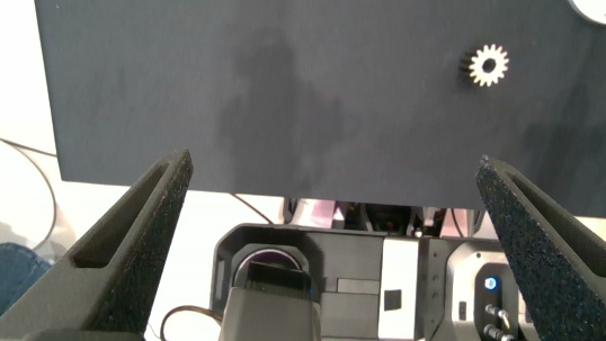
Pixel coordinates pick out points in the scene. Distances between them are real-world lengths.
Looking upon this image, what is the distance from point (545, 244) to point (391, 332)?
1.528ft

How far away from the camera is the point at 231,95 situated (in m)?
0.398

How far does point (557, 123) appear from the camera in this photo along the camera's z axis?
1.406 ft

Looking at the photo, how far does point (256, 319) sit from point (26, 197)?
1292 mm

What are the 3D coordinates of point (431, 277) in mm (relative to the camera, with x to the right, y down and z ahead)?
(194, 161, 546)

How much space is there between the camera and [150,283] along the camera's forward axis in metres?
0.090

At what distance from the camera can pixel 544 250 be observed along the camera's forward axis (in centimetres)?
8.8

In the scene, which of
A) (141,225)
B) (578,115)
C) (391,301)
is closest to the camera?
(141,225)

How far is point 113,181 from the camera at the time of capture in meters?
0.424

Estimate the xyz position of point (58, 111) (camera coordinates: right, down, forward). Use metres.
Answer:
(-0.264, -0.063, 0.392)

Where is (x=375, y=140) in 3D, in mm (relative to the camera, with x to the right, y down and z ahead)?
(84, -35, 425)

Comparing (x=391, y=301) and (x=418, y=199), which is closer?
(x=418, y=199)

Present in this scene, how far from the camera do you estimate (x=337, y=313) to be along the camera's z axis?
0.501 metres

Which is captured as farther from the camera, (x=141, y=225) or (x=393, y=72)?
(x=393, y=72)

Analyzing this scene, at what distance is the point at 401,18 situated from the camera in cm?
38.0

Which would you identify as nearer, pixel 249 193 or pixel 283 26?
pixel 283 26

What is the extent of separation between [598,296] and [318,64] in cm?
35.1

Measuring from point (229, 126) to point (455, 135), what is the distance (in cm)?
26.2

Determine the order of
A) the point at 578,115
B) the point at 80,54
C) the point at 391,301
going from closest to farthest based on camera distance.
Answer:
the point at 80,54 → the point at 578,115 → the point at 391,301

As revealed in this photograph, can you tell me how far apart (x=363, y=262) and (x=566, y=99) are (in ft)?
1.044

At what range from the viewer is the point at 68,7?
359 millimetres

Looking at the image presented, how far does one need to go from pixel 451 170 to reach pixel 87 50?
0.425m

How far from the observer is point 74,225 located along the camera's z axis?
4.236 feet
